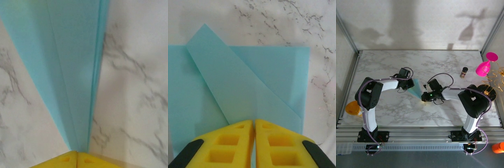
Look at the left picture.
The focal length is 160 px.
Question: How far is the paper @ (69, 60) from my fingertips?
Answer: Approx. 2.3 in

